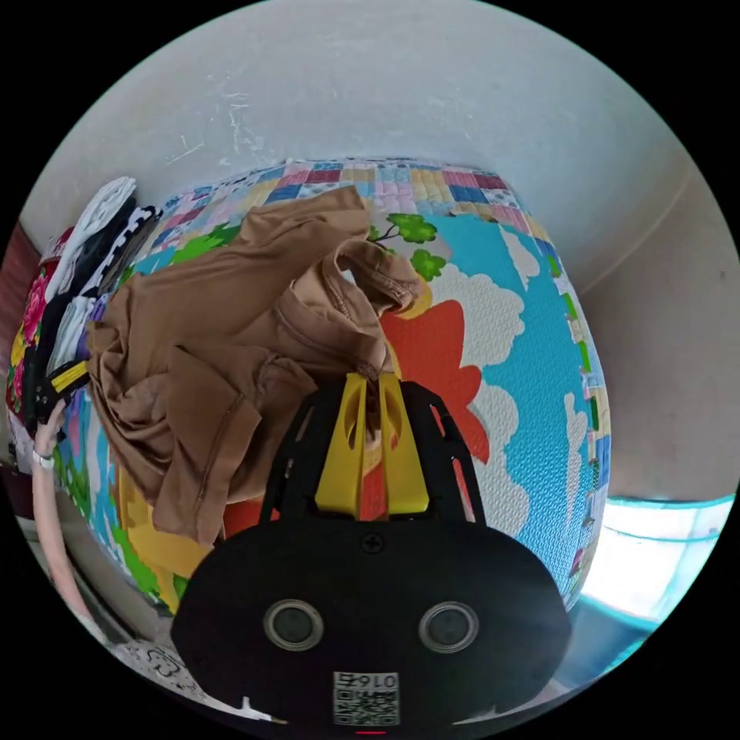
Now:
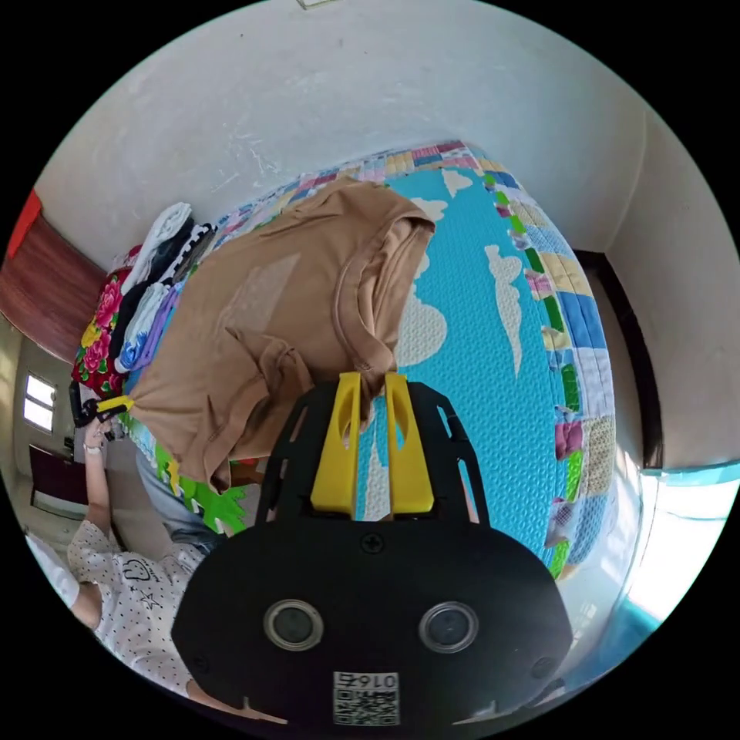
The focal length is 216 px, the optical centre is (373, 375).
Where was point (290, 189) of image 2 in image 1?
[269, 177]
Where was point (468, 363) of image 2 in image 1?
[531, 534]
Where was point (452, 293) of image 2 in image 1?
[531, 463]
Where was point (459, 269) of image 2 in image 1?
[538, 428]
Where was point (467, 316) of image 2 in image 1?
[539, 490]
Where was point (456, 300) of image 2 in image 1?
[533, 471]
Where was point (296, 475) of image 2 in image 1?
on the gripper
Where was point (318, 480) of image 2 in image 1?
on the gripper
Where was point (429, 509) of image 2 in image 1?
on the gripper
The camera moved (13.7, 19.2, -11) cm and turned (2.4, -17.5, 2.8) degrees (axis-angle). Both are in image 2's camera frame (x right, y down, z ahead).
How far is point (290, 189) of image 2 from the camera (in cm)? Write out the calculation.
Same point in image 1: (269, 177)
Lens distortion: too large to triangulate
Depth ~ 60.4 cm
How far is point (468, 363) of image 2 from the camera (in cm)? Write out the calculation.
Same point in image 1: (531, 534)
Lens distortion: too large to triangulate
Depth ~ 20.7 cm
